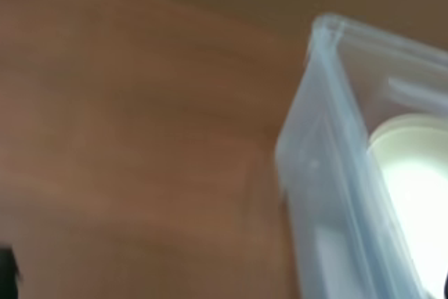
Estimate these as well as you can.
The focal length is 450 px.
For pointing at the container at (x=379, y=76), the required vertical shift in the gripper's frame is down.
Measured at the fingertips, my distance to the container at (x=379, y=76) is 0.365 meters.
